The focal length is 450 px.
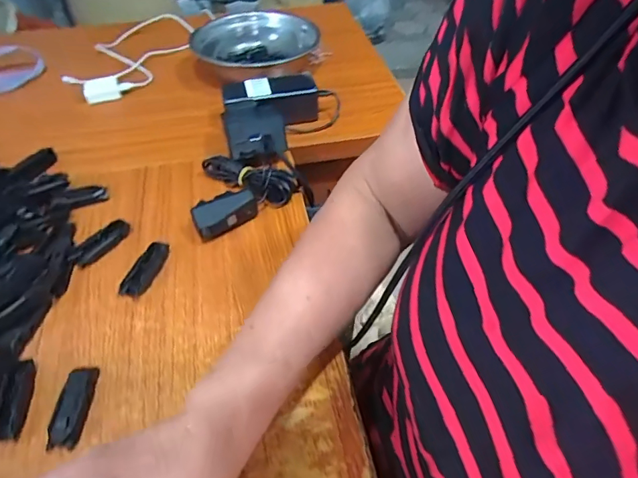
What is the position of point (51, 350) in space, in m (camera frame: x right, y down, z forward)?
(-0.234, 0.098, 0.396)

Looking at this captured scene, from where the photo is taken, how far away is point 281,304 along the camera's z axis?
12.67 inches

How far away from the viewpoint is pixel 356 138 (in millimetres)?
617

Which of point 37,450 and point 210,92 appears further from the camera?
point 210,92

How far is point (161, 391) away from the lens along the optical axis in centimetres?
37.1

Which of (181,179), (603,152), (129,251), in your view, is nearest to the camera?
(603,152)

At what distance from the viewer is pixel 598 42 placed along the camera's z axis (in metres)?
0.166

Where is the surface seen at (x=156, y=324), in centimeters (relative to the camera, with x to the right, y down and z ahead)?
(-14.9, 7.9, 41.6)

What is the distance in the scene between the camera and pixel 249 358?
0.294m

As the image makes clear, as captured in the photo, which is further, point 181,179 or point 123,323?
point 181,179

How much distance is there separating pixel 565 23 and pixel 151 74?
705 mm

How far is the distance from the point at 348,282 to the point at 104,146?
1.442 feet

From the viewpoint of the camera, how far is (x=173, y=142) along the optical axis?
616 mm

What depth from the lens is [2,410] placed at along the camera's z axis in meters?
0.352

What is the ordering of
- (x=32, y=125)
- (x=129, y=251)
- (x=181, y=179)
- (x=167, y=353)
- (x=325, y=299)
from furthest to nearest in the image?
1. (x=32, y=125)
2. (x=181, y=179)
3. (x=129, y=251)
4. (x=167, y=353)
5. (x=325, y=299)

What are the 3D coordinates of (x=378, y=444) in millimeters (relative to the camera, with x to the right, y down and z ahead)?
(46, 160, 350)

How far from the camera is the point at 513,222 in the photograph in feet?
0.645

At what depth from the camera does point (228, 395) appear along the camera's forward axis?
11.02 inches

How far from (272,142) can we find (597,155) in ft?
1.359

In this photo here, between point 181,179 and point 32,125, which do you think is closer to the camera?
point 181,179

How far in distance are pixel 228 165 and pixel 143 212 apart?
0.111 metres

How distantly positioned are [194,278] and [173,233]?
0.068 metres

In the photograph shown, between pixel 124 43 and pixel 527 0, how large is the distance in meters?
0.842
